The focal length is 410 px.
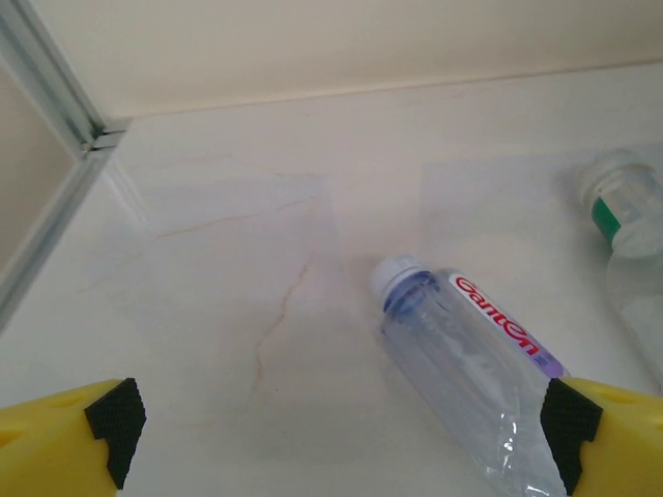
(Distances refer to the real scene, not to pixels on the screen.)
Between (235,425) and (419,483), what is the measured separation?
9.5cm

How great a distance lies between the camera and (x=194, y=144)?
0.391 m

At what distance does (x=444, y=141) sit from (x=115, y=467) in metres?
0.327

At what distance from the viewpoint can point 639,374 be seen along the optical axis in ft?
0.665

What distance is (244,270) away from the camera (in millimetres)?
278

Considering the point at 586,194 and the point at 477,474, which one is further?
the point at 586,194

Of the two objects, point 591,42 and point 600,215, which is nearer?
point 600,215

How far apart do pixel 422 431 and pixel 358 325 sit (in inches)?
2.64

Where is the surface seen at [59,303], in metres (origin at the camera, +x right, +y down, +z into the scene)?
(-0.189, 0.039, 0.280)

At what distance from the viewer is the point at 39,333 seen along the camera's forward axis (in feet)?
0.869

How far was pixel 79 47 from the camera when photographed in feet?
1.365

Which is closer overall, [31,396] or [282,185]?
[31,396]

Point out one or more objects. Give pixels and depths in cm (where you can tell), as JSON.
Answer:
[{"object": "clear bottle", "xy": [466, 357]}, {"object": "metal rail", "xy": [57, 115], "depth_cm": 43.9}]

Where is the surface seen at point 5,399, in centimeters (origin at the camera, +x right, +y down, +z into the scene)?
(-19.2, 8.9, 23.7)

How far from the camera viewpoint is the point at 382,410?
0.206 m

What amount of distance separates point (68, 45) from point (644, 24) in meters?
0.573

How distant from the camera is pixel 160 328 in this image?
25.6 centimetres

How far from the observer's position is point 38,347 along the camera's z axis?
0.258 metres
